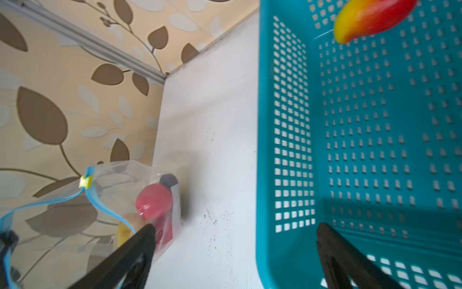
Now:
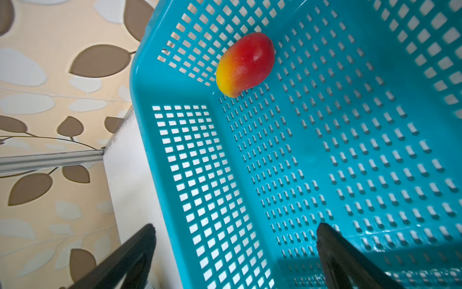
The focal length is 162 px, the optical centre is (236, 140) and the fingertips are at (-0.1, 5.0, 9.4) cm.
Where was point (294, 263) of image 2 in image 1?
[341, 205]
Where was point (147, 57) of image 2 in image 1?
out of view
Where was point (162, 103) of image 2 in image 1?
[281, 21]
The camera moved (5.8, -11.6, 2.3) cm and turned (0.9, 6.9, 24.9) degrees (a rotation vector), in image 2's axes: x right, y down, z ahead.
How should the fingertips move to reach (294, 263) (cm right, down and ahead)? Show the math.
Match in image 1: (341, 205)
Lens distortion: small
With the camera's turn undone = (341, 205) rotated by (-0.9, -6.9, -24.9) degrees = (332, 160)
Disparity in y = 160 − 263 = -103 px
Pixels from centre = 160 − 140 = 20 px
Depth = (focal length × move down − pixels from centre × move ahead) ÷ disparity = (162 × (-11.6) − 20 × 2.3) ÷ (-103) = (-1879.2 − 46) ÷ (-103) = -1925.2 ÷ (-103) = 18.7 cm
Right of the camera ≈ 6.6 cm
Down from the camera ≈ 13.2 cm
Offset = (right, down, depth) − fingertips = (6.6, 13.2, 18.7) − (-0.1, 5.0, 9.4) = (6.7, 8.2, 9.3) cm
Between the fingers? no
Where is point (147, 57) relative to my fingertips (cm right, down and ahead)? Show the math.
Match in image 1: out of view, so can't triangulate
Depth ≈ 18.3 cm
Right of the camera ≈ -10.2 cm
Down from the camera ≈ -8.8 cm
Offset = (right, down, depth) − fingertips = (-10.2, -8.8, 18.3) − (-0.1, 5.0, 9.4) = (-10.1, -13.8, 8.9) cm
Between the fingers? no
